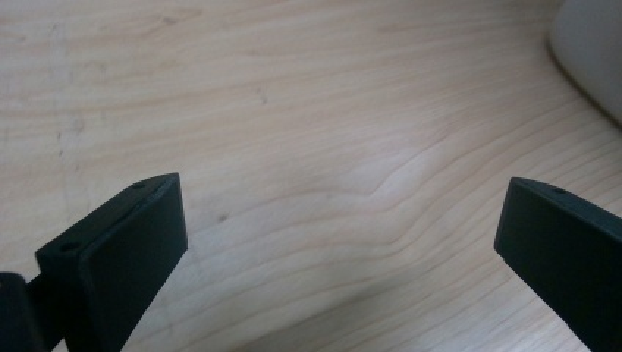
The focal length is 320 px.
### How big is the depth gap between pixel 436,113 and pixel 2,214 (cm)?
Estimated 5.2 cm.

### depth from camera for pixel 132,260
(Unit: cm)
Its depth is about 6.5 cm.

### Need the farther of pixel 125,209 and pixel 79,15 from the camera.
That's pixel 79,15.

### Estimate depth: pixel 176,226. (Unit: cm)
Looks like 8.1 cm.

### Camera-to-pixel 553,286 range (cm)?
Roughly 7.1 cm from the viewpoint.

